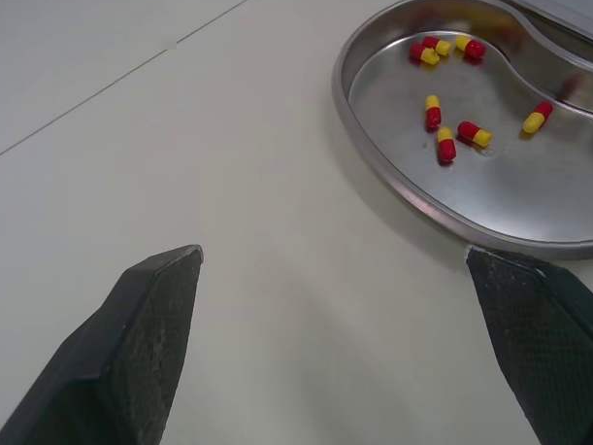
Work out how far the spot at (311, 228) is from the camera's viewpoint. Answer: 19.0 cm
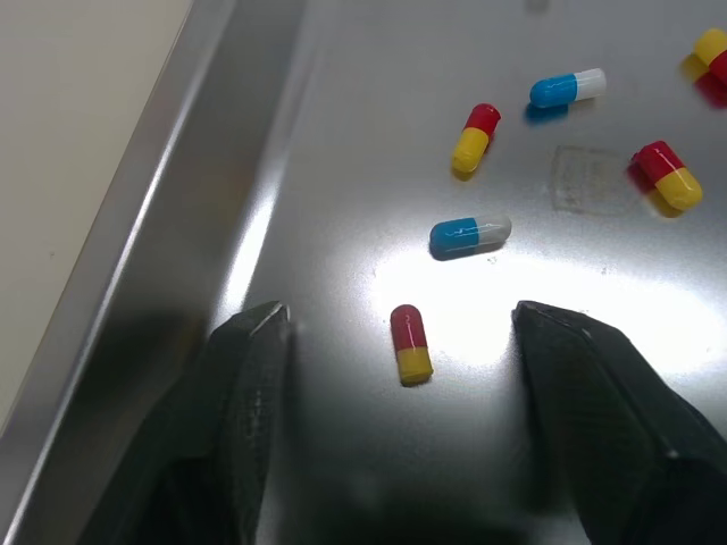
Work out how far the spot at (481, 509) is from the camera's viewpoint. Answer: 9.2 cm
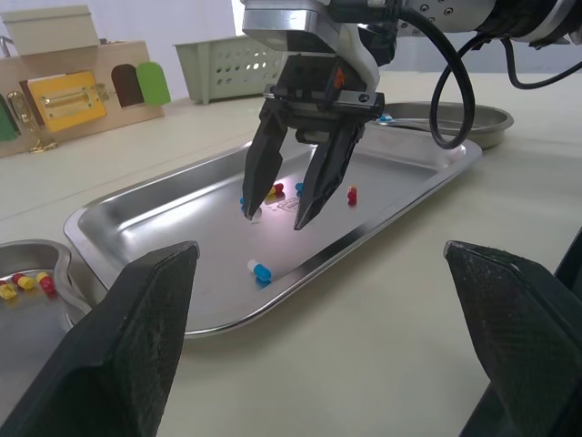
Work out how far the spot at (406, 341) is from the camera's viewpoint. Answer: 16.4 cm
